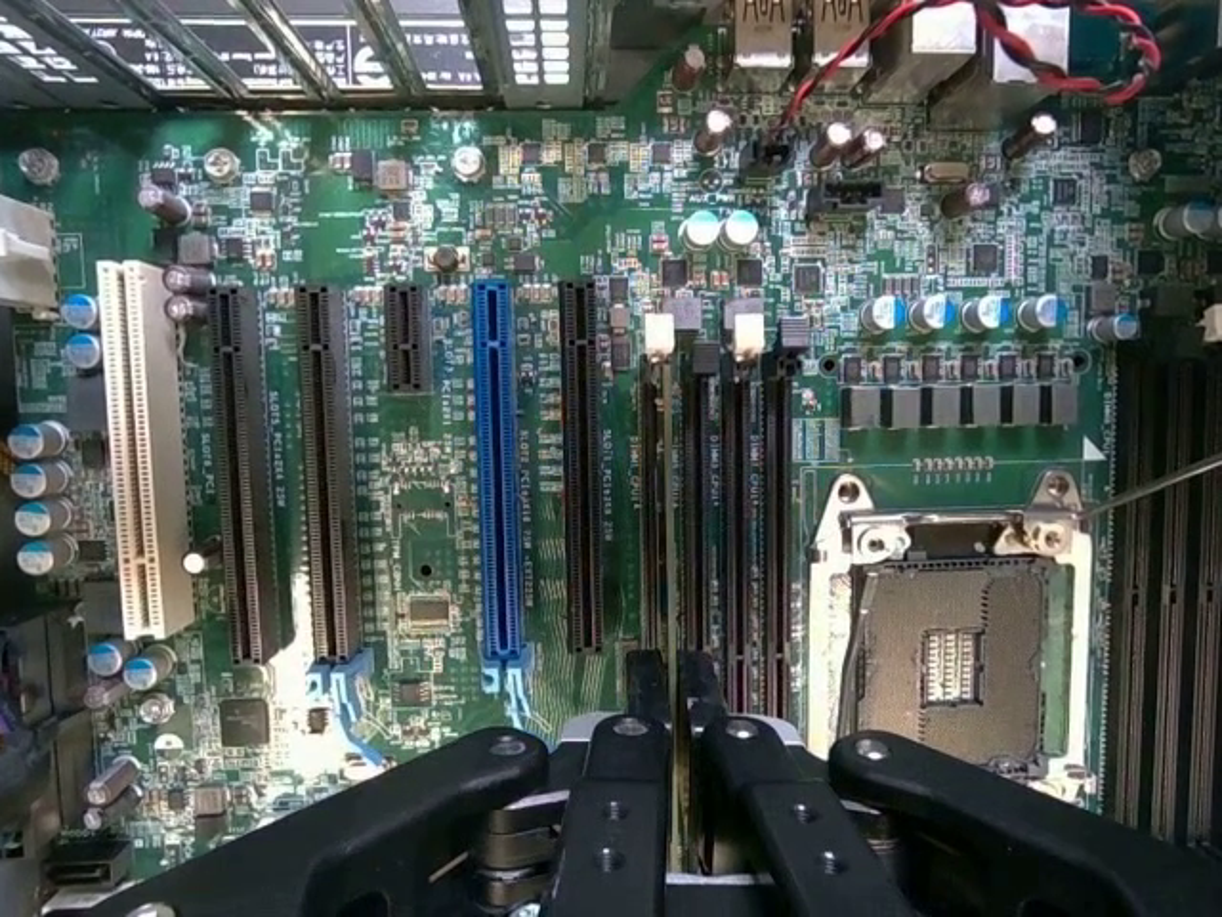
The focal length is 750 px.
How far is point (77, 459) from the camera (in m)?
0.181
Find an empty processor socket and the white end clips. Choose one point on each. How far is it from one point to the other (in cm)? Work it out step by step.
Empty processor socket: pixel (949, 650), depth ~ 19.6 cm
White end clips: pixel (657, 333), depth ~ 17.0 cm
Gap across the image ~ 11.1 cm
Depth gap = 19.6 - 17.0 = 2.6 cm
Straight-line distance = sqrt(gap across the image**2 + depth gap**2) = sqrt(11.1**2 + 2.6**2) = 11.4 cm
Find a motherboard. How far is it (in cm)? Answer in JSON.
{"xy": [430, 556], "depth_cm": 18.9}
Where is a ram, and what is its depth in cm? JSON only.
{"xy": [669, 478], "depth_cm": 18.6}
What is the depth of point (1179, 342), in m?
0.183
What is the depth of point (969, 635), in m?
0.196
